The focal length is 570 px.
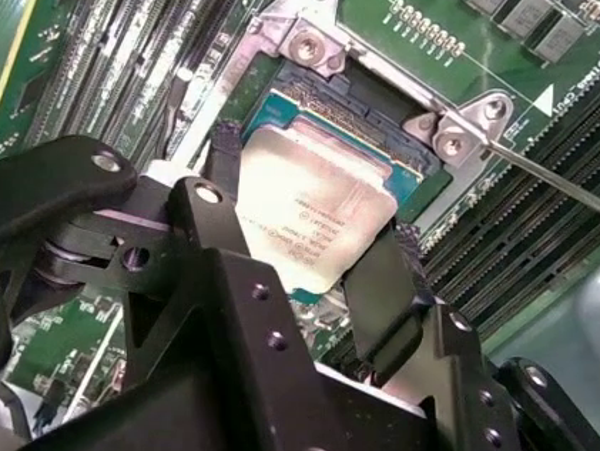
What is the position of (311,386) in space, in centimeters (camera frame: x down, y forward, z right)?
(2.1, 7.3, 0.1)

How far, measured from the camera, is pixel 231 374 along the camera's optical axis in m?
0.071

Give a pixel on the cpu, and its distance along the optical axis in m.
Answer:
[297, 197], 0.146 m

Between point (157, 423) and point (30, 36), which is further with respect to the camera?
point (30, 36)

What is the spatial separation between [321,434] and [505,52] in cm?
11.6

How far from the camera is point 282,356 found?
0.075 metres

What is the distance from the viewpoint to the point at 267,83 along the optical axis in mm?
151

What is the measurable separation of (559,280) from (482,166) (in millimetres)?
50

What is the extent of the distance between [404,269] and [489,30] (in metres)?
0.063

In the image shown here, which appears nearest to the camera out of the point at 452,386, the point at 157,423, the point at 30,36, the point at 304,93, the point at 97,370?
the point at 157,423

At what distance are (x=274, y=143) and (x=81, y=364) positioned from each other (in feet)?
0.428

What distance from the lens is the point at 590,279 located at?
7.16 inches

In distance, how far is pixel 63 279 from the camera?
97 mm

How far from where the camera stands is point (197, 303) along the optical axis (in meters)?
0.085

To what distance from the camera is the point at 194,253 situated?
0.305 feet

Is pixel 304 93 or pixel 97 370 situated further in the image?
pixel 97 370

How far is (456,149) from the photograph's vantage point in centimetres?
15.4

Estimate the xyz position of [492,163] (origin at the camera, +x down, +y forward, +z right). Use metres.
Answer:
(-0.017, 0.163, 0.054)
